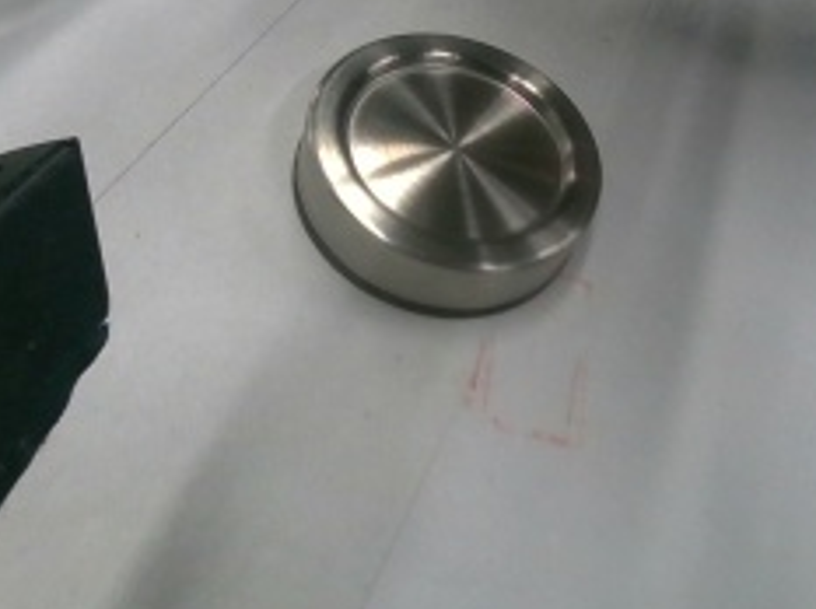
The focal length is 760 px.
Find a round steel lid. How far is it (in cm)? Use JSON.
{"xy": [446, 159], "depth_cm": 17.7}
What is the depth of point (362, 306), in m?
0.170
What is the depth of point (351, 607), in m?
0.136
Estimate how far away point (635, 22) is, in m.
0.255
